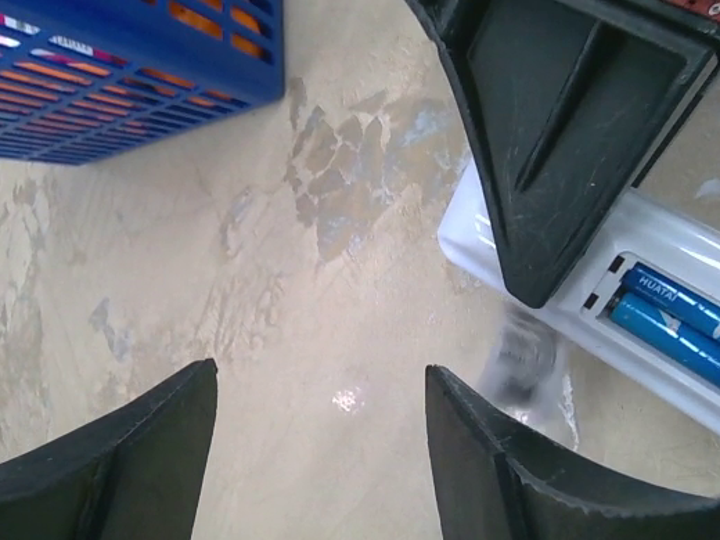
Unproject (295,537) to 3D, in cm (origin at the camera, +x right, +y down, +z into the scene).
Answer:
(-3.8, 15.6, 30.8)

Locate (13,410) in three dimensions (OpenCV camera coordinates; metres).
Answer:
(-0.332, 0.134, 0.501)

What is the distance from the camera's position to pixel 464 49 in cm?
15.1

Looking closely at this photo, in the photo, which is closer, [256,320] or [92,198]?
[256,320]

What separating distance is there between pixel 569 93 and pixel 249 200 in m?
0.241

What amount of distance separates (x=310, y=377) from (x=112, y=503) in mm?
231

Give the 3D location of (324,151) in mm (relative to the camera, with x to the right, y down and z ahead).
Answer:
(-20, -68, 312)

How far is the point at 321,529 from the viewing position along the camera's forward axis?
0.298 m

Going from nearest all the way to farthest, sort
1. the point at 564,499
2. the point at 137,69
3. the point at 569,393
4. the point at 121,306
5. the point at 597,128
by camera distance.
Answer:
1. the point at 564,499
2. the point at 597,128
3. the point at 569,393
4. the point at 137,69
5. the point at 121,306

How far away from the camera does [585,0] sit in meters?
0.121

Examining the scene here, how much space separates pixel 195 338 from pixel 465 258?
23.9 centimetres

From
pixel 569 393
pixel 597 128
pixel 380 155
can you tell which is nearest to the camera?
pixel 597 128

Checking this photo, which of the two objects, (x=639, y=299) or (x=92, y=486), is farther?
(x=639, y=299)

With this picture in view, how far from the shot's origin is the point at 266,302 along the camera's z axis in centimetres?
33.0

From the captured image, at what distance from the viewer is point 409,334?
27.6 centimetres

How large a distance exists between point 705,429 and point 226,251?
0.274m

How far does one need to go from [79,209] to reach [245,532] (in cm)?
29.8

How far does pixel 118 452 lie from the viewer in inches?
3.25

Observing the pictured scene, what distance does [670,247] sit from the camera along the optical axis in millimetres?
144

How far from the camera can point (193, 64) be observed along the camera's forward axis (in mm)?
264

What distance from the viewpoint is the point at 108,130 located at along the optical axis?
1.151 ft

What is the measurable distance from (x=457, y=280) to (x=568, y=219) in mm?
117
